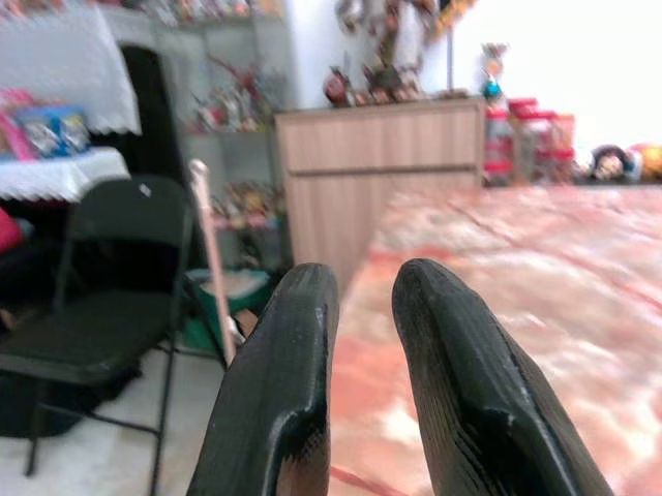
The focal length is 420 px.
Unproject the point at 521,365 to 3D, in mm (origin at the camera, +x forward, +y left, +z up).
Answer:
(64, -29, -18)

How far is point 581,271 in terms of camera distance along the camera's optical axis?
19.40 inches

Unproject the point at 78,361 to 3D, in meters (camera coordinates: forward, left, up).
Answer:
(0.927, 0.561, -0.256)

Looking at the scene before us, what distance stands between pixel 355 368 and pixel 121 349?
0.793 m

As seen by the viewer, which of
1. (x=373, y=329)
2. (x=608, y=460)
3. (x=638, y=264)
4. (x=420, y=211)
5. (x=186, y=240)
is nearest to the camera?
(x=608, y=460)

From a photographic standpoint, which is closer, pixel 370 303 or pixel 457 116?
pixel 370 303

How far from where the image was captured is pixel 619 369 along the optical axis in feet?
1.076

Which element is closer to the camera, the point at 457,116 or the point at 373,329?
the point at 373,329

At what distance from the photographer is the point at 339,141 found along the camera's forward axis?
4.017ft

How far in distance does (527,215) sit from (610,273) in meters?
0.245

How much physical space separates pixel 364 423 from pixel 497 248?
14.55 inches

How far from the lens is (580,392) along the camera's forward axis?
30.8 centimetres

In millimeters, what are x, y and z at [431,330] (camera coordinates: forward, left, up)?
(77, -18, -15)

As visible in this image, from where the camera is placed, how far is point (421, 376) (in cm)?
8.2

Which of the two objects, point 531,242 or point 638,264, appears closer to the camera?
point 638,264

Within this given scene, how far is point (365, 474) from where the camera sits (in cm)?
25.6

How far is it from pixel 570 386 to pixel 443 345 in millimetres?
305

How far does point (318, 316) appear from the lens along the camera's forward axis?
0.235 feet

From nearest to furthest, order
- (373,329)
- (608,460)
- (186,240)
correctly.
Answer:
(608,460)
(373,329)
(186,240)

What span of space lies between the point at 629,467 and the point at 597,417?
4.0 cm

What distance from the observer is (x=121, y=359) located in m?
0.942

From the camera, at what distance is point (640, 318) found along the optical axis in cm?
39.1

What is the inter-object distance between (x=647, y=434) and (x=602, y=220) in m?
0.476
